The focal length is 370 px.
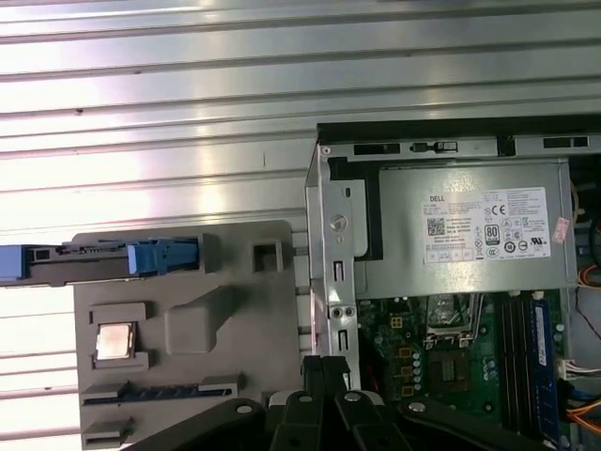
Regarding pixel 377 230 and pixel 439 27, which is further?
pixel 439 27

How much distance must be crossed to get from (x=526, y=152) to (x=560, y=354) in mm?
254

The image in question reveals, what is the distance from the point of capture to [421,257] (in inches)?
8.69

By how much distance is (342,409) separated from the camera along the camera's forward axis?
0.106 meters

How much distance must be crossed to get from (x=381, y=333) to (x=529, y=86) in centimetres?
30.3

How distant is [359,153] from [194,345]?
0.152 metres

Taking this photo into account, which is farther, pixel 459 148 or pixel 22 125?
pixel 22 125

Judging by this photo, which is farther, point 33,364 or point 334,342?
point 33,364

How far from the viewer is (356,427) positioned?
0.311 ft

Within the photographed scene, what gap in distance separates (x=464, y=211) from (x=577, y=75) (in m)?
0.304

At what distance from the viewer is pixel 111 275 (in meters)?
0.220

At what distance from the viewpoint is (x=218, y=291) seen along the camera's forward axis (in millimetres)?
332

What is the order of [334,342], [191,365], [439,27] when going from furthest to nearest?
[439,27], [191,365], [334,342]

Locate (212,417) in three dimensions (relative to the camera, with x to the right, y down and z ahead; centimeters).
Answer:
(-2.3, 5.0, 9.9)

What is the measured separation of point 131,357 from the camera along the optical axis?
1.155 ft

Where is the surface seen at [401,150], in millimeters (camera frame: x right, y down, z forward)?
(59, -45, 213)

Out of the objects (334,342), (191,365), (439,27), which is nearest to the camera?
(334,342)

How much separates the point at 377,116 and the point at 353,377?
10.82 inches

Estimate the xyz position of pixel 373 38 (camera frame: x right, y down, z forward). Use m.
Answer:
(0.079, -0.202, 0.390)

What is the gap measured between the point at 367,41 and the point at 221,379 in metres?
0.372

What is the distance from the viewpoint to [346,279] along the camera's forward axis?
207 millimetres

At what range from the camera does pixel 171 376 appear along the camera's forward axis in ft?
1.188

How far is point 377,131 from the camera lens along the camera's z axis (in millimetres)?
211
